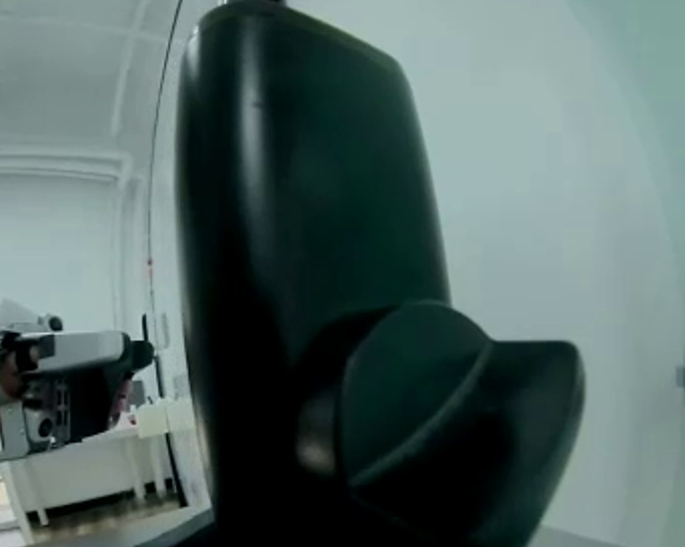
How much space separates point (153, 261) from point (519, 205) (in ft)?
3.854

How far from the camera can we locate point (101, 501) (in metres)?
1.577

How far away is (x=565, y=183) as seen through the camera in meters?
0.428

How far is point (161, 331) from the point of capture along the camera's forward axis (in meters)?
0.975

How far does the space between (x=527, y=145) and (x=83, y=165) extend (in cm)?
308.7

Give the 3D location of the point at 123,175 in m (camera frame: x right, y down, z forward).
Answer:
(-1.825, -0.925, 2.298)

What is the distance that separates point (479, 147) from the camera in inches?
21.15

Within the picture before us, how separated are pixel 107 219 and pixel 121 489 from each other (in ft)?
7.701

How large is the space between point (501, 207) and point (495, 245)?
0.066 m

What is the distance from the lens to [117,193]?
8.065 feet

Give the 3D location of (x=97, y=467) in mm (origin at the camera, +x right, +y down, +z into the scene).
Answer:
(-1999, 1423, 1668)

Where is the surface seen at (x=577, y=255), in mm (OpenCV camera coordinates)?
(354, -45, 405)

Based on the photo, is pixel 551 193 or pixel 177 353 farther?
pixel 177 353

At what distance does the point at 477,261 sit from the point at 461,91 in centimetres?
35.0

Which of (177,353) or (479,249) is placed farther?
(177,353)

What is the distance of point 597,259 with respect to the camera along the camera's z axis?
383mm

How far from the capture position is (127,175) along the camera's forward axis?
7.604 ft

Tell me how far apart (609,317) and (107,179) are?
338.6cm

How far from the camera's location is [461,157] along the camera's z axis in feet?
1.850

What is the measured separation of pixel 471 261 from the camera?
1.749ft

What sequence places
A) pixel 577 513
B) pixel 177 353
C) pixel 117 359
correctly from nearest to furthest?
1. pixel 117 359
2. pixel 577 513
3. pixel 177 353

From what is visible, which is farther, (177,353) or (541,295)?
(177,353)

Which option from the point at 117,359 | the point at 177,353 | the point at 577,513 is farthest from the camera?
the point at 177,353
